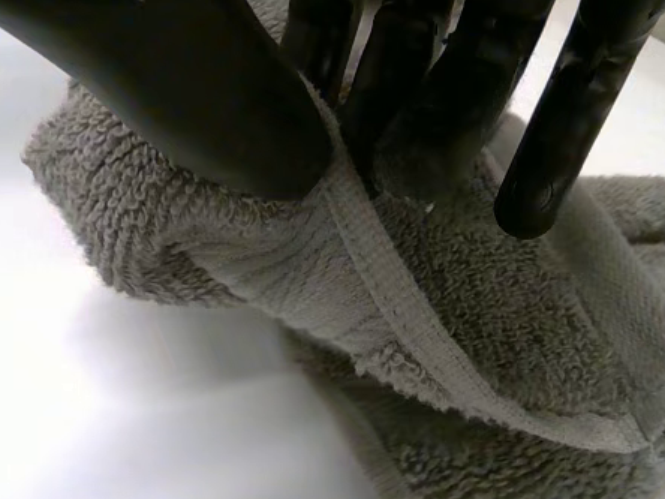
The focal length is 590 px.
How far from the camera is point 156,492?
0.524 feet

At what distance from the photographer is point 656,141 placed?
435mm

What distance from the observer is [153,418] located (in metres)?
0.173

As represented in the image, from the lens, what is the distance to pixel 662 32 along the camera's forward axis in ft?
2.133

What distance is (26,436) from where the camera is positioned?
0.164 m
